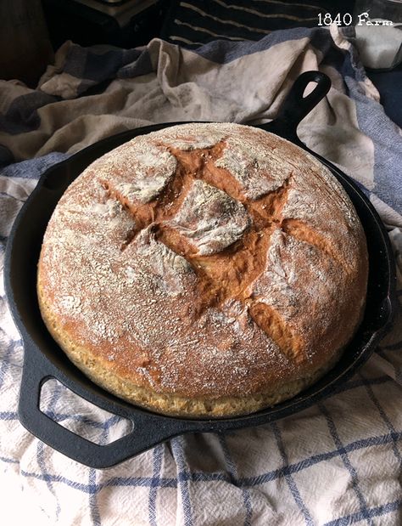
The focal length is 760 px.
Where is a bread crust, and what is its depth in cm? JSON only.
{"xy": [203, 271], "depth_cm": 57.5}
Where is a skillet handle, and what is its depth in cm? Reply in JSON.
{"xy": [76, 443], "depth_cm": 54.1}
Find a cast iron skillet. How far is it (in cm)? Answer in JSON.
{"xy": [141, 418], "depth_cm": 54.8}
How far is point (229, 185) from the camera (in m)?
0.609
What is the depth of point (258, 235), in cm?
58.7
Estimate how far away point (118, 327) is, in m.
0.555
